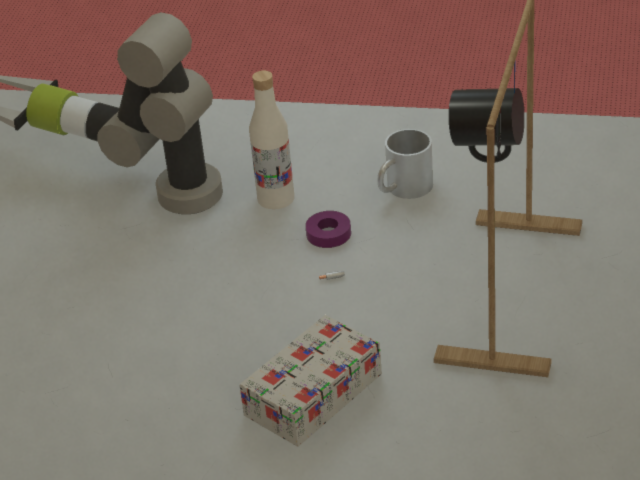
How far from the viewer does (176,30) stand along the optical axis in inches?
94.72

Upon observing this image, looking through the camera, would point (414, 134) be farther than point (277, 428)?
Yes

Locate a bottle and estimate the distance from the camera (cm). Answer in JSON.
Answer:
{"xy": [270, 147], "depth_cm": 245.7}

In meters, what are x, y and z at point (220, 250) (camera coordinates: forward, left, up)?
(2.458, 0.154, -0.016)

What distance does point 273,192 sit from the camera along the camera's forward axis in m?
2.511

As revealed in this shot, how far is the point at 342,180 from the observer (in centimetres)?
257.9

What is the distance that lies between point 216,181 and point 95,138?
21.0 centimetres

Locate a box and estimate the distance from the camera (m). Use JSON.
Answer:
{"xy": [311, 380], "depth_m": 2.127}

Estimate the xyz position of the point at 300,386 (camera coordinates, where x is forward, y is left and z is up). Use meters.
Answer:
(2.119, 0.026, -0.195)

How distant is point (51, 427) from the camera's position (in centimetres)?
217.8

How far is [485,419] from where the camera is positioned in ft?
6.987

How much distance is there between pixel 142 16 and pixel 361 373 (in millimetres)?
2516

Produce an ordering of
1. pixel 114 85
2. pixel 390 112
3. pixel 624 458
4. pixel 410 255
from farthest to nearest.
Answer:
1. pixel 114 85
2. pixel 390 112
3. pixel 410 255
4. pixel 624 458

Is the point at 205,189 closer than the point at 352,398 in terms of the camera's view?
No

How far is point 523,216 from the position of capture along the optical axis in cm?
245.0

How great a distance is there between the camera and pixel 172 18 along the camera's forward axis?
7.925ft

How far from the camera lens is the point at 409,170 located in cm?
249.3

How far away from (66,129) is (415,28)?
191.2 cm

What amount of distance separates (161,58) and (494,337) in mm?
650
